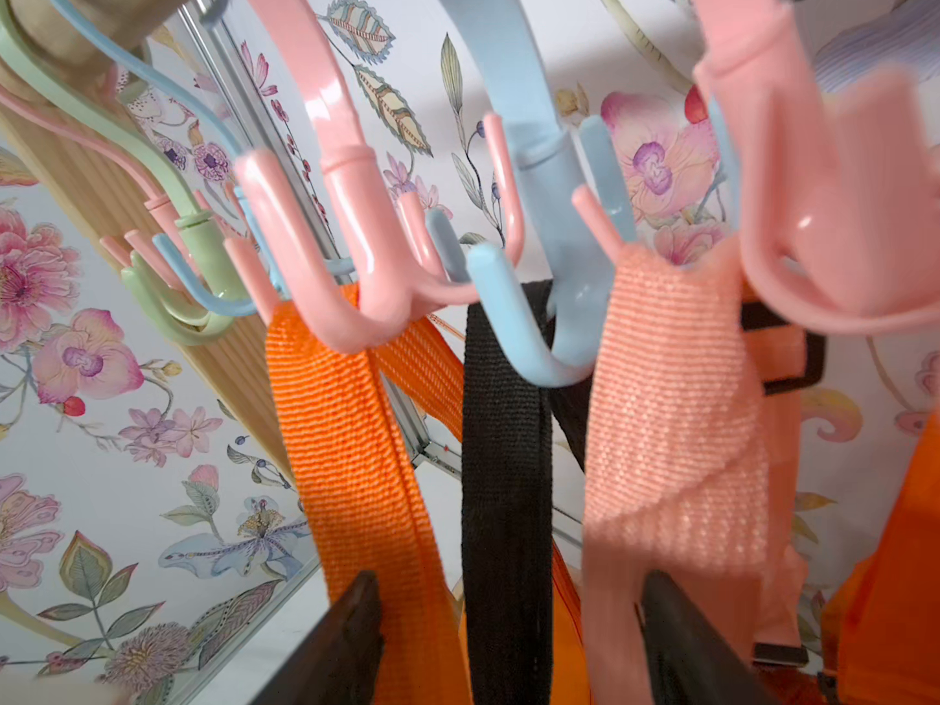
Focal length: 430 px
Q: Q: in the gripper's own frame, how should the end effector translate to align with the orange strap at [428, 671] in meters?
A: left 0.018 and down 0.009
